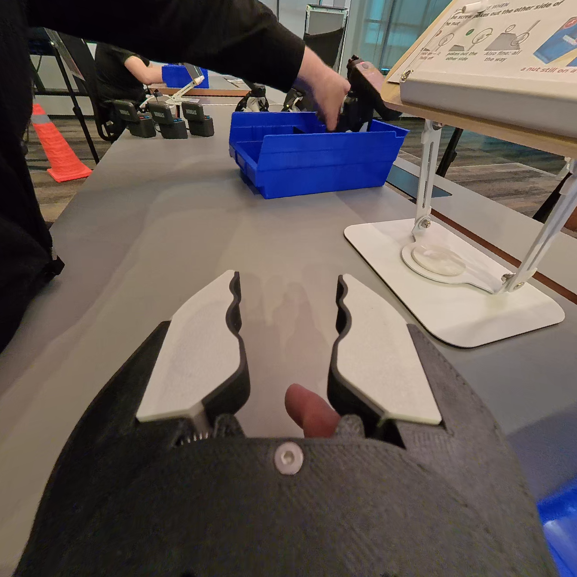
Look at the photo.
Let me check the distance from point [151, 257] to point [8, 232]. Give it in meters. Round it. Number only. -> 0.12
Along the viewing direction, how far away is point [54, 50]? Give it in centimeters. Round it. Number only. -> 152
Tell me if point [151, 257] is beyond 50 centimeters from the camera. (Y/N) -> N
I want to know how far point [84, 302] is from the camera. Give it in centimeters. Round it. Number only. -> 24
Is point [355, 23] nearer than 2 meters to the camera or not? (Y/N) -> N
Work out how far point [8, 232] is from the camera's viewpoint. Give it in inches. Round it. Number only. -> 7
